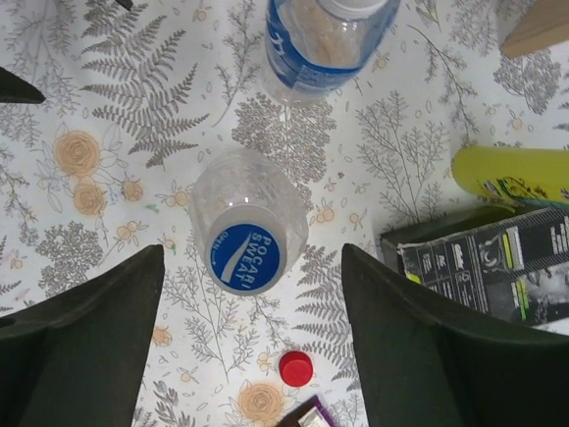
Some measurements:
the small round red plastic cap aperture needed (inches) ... 1.2
